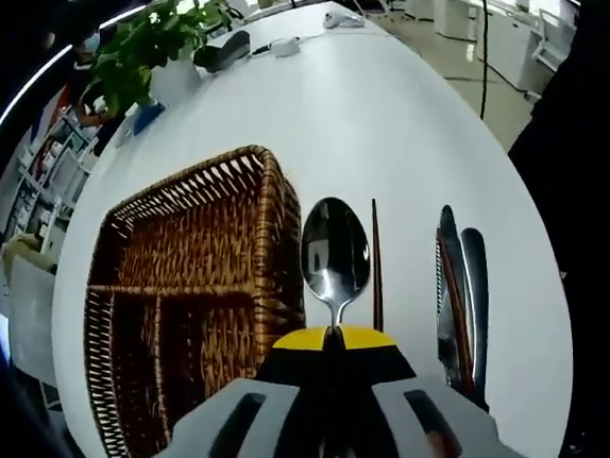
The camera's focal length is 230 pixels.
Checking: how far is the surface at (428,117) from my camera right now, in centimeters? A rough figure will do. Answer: Close to 18 centimeters.
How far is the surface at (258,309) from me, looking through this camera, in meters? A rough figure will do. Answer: That's 0.09 meters.
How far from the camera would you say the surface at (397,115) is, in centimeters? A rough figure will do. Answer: Maybe 19 centimeters.
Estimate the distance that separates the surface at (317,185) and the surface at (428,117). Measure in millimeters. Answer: My estimate is 136 millimeters.
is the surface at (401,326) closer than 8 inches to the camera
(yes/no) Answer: Yes
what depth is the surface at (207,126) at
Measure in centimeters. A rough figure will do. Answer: 29 centimeters from the camera.
